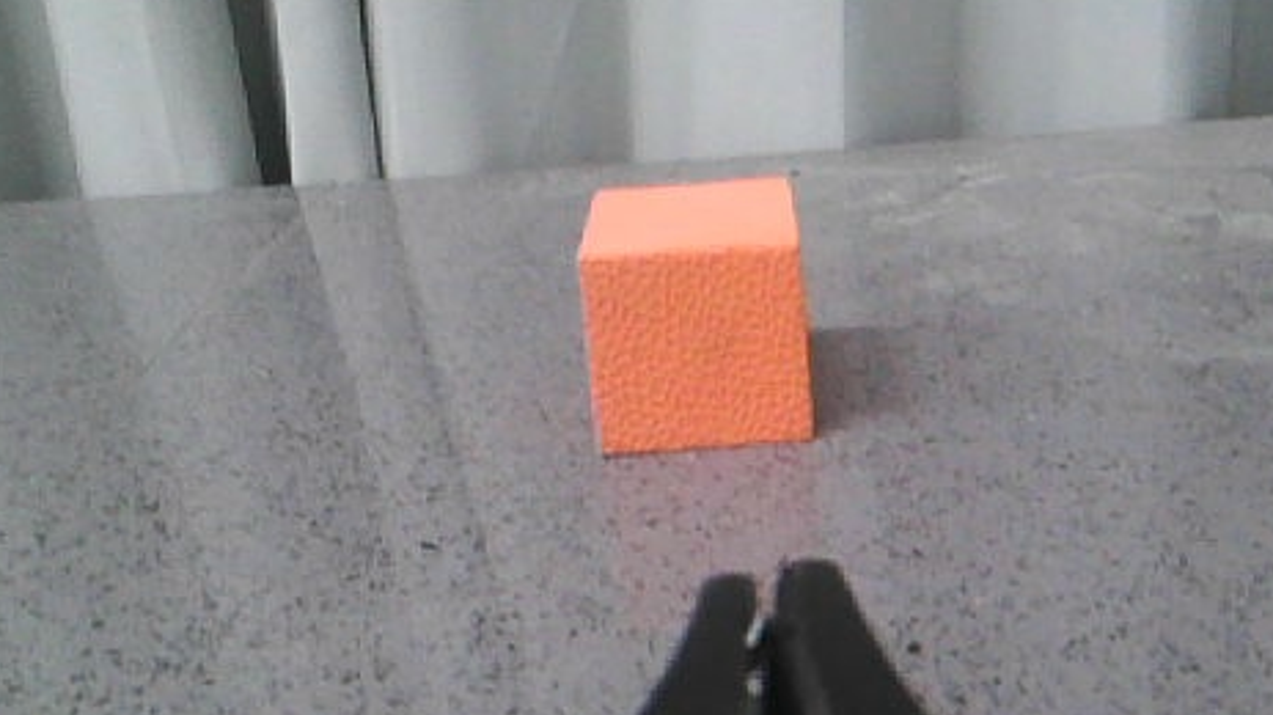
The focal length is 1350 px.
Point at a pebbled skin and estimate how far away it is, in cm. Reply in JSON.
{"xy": [699, 314], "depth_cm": 36.2}
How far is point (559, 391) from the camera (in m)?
0.421
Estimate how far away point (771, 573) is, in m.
0.316
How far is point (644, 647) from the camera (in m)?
0.292
